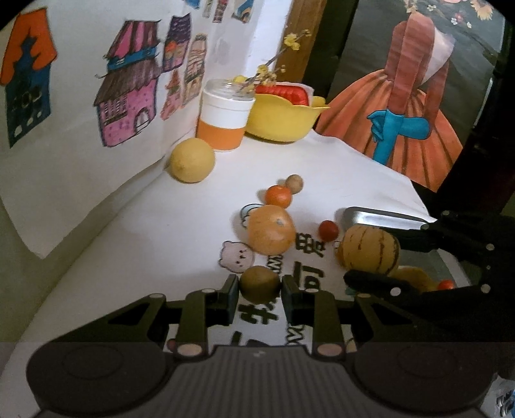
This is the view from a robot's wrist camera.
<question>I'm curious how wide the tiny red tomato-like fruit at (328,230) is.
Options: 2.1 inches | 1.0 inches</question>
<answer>1.0 inches</answer>
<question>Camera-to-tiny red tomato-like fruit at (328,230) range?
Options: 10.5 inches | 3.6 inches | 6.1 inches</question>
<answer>10.5 inches</answer>
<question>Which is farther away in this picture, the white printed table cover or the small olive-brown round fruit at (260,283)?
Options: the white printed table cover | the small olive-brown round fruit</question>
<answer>the white printed table cover</answer>
